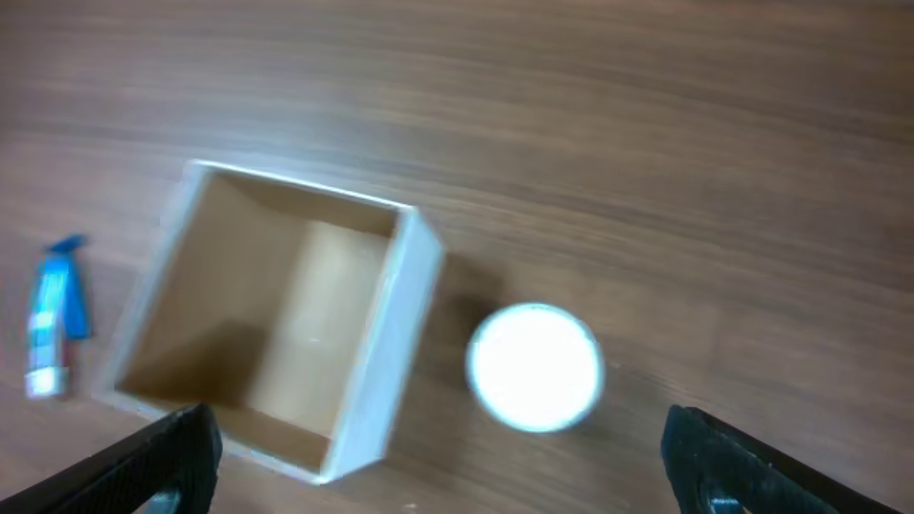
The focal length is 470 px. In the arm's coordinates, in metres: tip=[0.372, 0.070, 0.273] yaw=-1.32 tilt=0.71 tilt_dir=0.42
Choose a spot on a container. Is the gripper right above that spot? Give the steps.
Container: pixel (272, 329)
Going straight down, the gripper lands at: (499, 397)
Error right in the image ~ -0.209 m
Error up in the image ~ 0.054 m
Image right, in the arm's axes = (cos(yaw), sin(yaw)) = (cos(-1.32), sin(-1.32)) = (0.248, -0.969)
Image up, in the arm's axes = (-sin(yaw), cos(yaw)) = (0.969, 0.248)
Move = error right * image right + error up * image up = -0.209 * (0.248, -0.969) + 0.054 * (0.969, 0.248) = (0.000, 0.216) m
Target = tip + move = (0.372, 0.070) + (0.000, 0.216) = (0.372, 0.286) m
Distance to move = sqrt(0.000**2 + 0.216**2) = 0.216 m
Lined up (within 0.02 m)? 0.216 >= 0.02, so no
